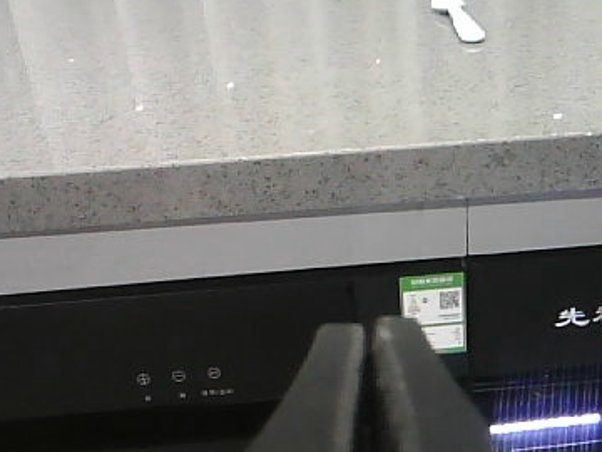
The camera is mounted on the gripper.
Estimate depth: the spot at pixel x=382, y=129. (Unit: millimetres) 543 mm
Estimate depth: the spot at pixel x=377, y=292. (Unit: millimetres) 575 mm
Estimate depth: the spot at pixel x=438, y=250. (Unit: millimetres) 559 mm
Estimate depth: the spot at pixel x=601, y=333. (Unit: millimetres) 588 mm
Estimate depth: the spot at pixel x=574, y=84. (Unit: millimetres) 586 mm
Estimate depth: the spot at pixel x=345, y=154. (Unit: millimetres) 515 mm
